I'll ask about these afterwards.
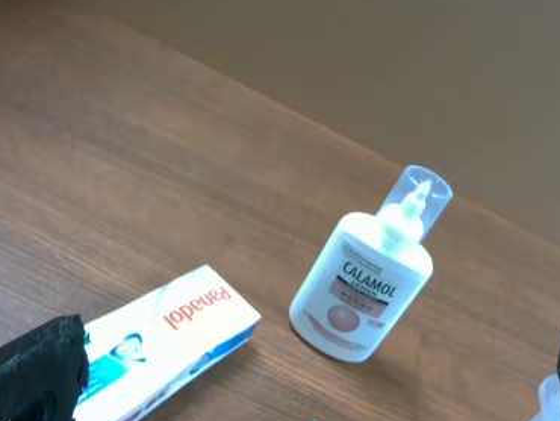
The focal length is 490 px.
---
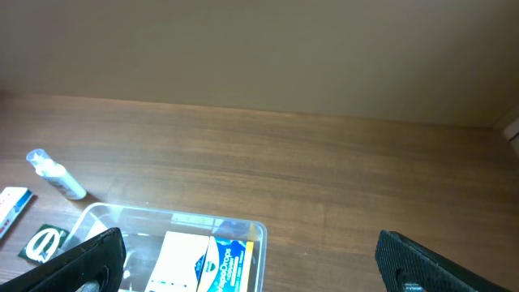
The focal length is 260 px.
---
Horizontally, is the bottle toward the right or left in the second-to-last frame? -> right
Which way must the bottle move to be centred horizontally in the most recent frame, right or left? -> right
